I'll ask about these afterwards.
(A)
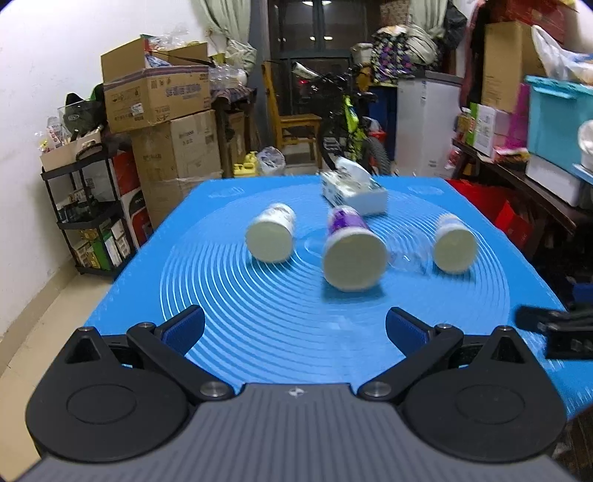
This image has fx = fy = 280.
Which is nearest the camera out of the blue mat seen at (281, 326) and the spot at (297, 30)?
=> The blue mat seen at (281, 326)
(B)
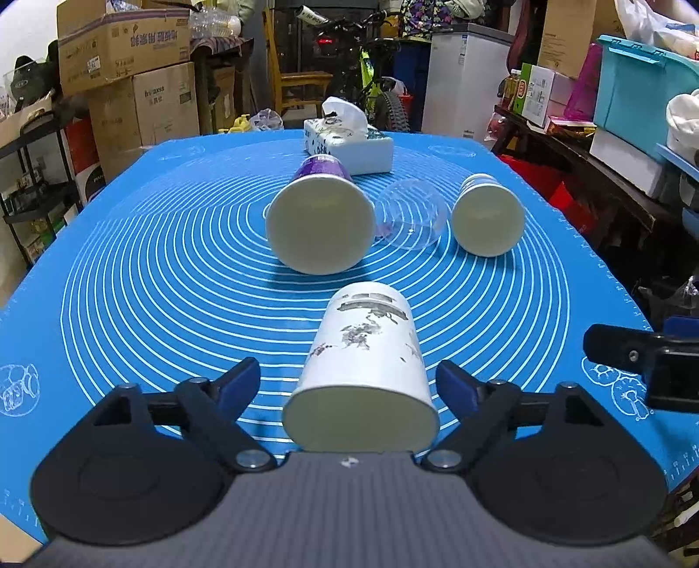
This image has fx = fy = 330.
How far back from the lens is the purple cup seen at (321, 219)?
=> 22.8 centimeters
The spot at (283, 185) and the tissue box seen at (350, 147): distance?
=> 9.4 centimeters
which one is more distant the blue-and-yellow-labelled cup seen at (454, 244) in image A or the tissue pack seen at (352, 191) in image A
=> The tissue pack
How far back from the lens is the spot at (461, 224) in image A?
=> 33.5 centimeters
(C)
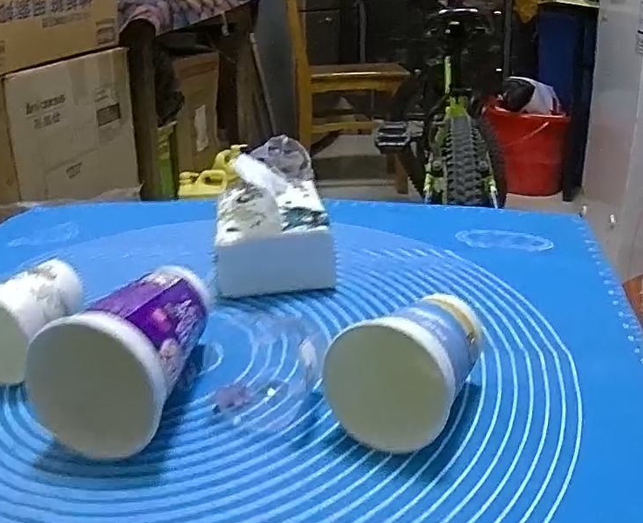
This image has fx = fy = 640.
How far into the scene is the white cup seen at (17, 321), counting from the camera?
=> 37.7 centimeters
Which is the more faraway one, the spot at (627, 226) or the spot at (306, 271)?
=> The spot at (627, 226)
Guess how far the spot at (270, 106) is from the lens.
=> 231.0 centimeters
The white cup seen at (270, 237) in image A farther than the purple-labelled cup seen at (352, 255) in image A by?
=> 5.9 centimeters
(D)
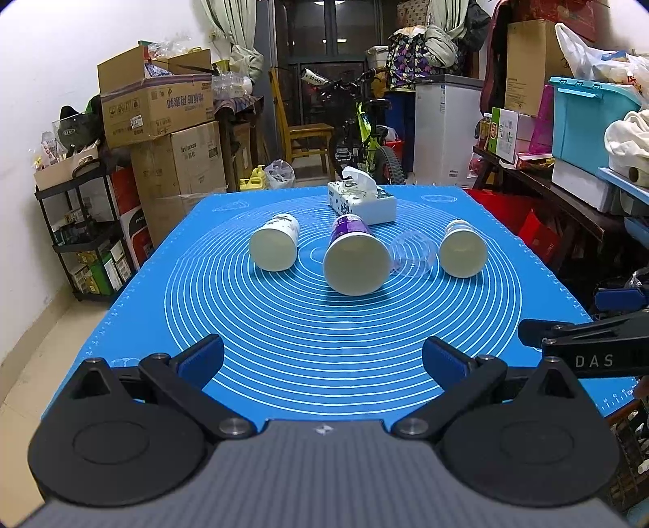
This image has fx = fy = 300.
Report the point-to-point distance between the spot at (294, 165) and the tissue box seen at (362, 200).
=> 229.6 centimeters
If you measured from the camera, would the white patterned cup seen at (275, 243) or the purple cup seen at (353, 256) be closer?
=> The purple cup
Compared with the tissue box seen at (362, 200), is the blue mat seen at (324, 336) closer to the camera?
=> Yep
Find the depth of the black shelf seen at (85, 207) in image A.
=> 93.0 centimeters
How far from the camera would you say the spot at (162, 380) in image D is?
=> 7.5 centimeters
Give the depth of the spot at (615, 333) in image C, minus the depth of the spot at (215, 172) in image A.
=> -91.0 centimeters
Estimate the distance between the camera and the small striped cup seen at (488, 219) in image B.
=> 26.5 centimeters
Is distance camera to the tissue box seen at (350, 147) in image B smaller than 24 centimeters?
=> Nope
